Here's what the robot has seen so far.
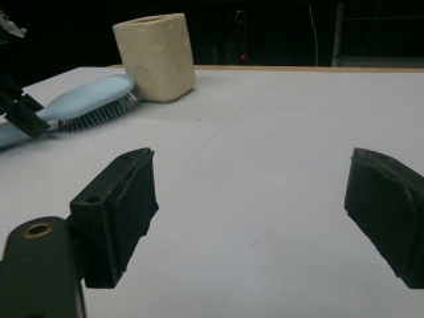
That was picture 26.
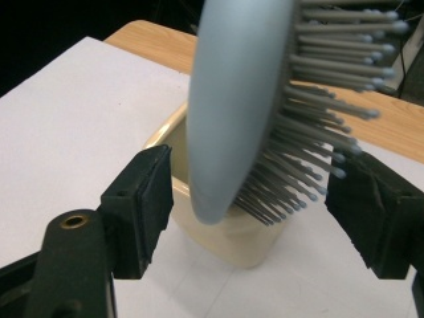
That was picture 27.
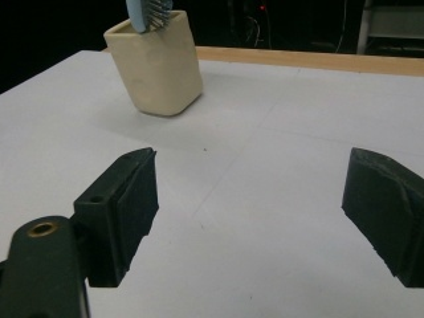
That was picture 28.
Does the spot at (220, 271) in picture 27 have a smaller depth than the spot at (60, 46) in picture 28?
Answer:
yep
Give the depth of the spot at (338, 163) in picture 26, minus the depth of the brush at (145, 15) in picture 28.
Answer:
-4.9 cm
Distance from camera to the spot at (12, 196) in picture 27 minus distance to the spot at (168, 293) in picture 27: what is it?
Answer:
roughly 7.9 cm
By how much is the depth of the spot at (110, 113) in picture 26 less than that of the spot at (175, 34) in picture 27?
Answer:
8.7 cm
